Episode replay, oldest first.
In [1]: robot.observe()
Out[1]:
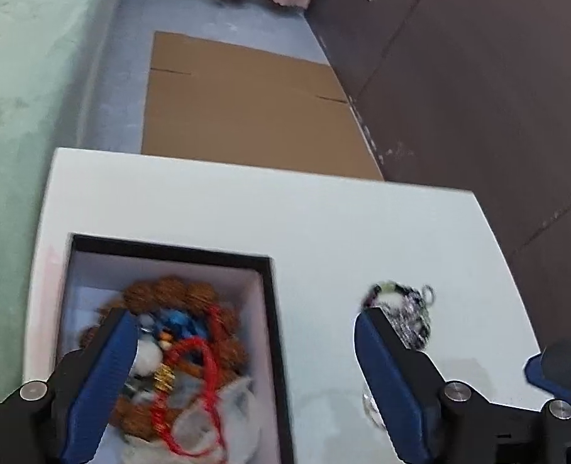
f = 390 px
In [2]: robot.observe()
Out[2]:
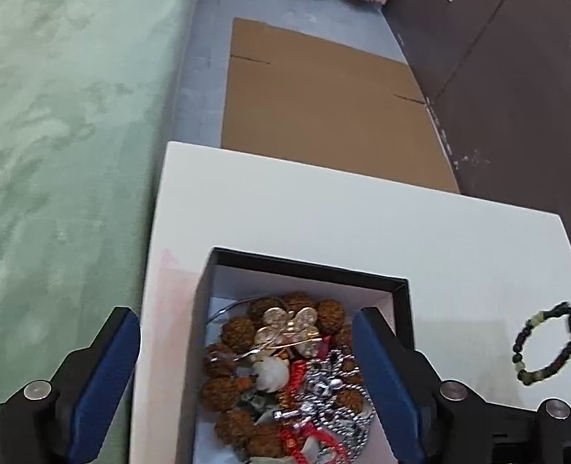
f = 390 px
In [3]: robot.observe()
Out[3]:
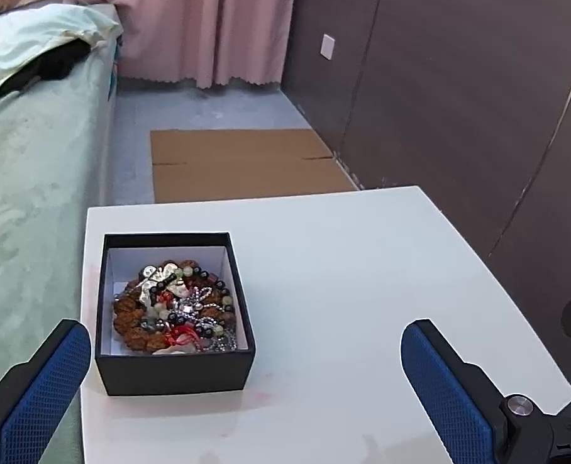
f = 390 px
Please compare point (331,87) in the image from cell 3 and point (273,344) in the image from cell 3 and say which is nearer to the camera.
point (273,344) in the image from cell 3

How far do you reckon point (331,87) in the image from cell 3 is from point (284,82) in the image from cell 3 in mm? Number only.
489

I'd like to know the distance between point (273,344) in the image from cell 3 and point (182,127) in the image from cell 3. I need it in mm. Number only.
1303

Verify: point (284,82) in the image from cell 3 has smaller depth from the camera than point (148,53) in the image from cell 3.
No

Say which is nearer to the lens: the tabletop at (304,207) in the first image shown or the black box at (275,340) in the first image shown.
black box

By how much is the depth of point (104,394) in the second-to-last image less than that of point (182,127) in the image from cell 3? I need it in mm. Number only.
1371

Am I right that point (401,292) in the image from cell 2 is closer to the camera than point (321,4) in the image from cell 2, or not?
Yes

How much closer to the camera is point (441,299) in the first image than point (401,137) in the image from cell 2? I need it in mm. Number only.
762

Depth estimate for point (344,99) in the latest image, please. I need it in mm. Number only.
1343

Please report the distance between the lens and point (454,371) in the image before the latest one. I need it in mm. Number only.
247

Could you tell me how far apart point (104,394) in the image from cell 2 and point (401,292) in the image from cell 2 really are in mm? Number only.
155

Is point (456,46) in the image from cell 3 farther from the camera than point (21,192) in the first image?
Yes

